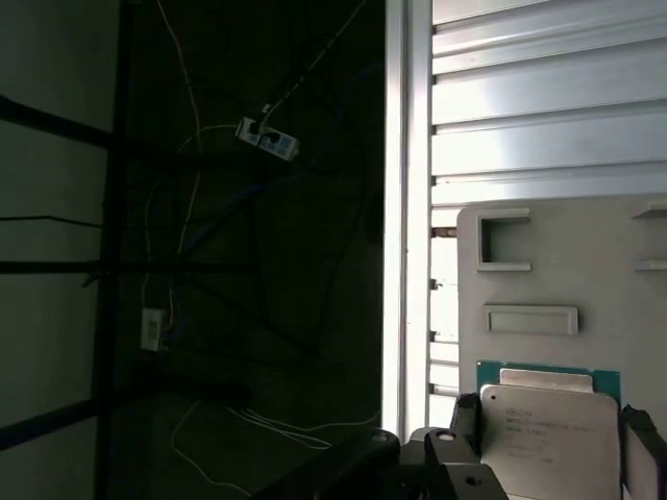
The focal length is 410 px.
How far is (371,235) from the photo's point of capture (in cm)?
109.3

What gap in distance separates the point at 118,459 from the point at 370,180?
4.309 ft

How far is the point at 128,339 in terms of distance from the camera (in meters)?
1.418

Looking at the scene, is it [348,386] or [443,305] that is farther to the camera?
[348,386]

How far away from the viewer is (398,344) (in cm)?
29.5

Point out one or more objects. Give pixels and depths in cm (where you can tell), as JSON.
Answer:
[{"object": "cpu", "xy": [546, 444]}, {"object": "table", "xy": [520, 104], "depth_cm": 27.2}]

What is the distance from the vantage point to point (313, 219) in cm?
116.1

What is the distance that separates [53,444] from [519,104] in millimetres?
1541

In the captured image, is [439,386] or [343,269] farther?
[343,269]

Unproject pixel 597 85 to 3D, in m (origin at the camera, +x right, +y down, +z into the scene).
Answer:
(0.168, -0.109, 0.258)

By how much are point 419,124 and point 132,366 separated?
143.2 centimetres

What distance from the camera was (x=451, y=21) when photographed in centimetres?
28.2

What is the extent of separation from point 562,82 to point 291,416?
111.7 cm

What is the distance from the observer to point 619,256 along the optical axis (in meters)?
0.247

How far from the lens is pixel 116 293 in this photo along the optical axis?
56.31 inches

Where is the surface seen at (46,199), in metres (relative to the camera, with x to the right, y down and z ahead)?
(-0.816, -0.168, 1.169)

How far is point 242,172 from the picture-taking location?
49.18 inches

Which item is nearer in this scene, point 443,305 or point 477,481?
point 477,481
